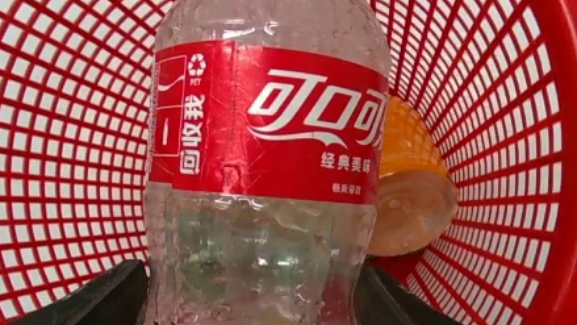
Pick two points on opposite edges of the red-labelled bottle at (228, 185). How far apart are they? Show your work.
True size ~ 5.6 cm
Edge pixels: (148, 180), (375, 195)
Size in the image = sqrt((375 - 148)**2 + (195 - 180)**2) = 227 px
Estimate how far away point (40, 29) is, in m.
0.232
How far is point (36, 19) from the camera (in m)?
0.227
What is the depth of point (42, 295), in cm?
24.8
